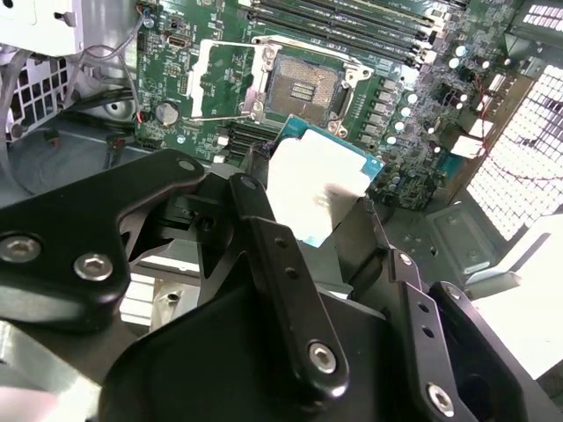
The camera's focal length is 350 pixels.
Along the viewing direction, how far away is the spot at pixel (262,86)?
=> approx. 29.6 cm
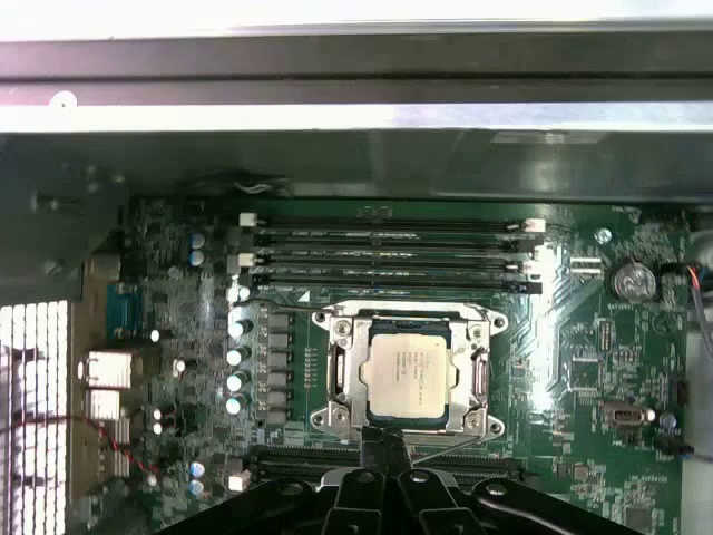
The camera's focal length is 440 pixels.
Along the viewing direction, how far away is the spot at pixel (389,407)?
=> approx. 22.7 cm
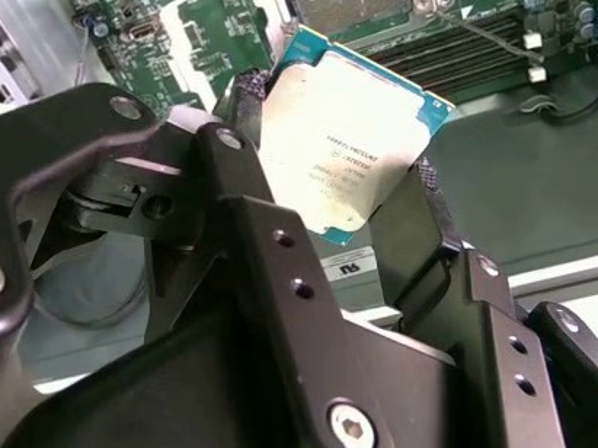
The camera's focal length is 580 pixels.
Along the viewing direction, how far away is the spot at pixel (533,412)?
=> approx. 8.3 cm
